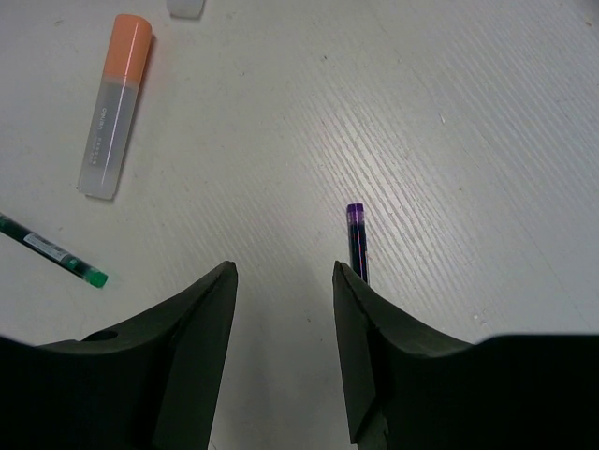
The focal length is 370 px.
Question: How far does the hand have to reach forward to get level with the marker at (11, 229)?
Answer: 0.069 meters

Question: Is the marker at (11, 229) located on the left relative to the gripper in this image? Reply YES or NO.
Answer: YES

